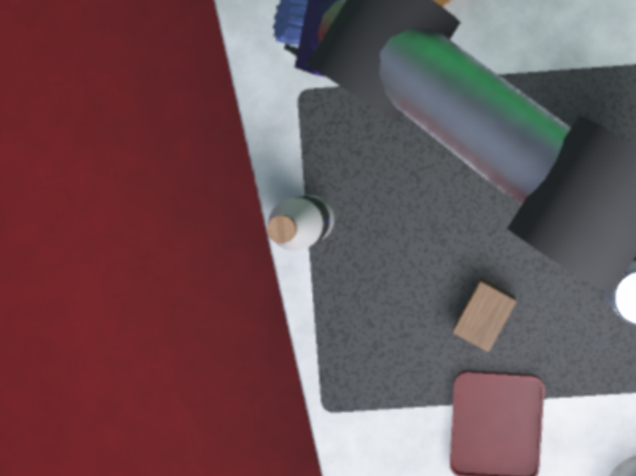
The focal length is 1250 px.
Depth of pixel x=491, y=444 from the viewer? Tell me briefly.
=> Maybe 1.57 m.
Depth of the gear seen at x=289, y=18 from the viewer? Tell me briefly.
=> Maybe 1.36 m.
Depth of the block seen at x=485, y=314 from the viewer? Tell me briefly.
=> Maybe 1.50 m.
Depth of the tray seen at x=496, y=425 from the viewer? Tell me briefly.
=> Maybe 1.56 m.
